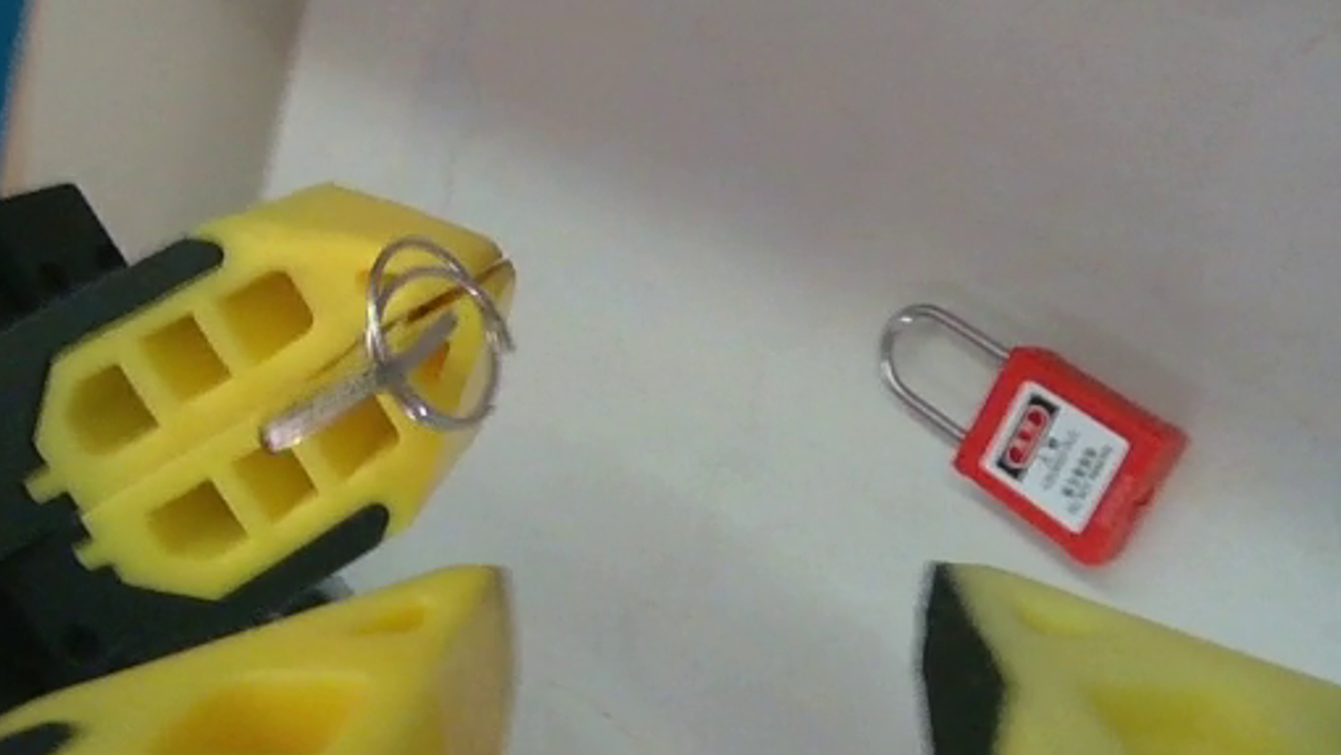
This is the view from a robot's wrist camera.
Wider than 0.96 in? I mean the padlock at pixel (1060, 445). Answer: Yes
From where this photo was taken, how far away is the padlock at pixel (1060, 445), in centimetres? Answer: 26.0
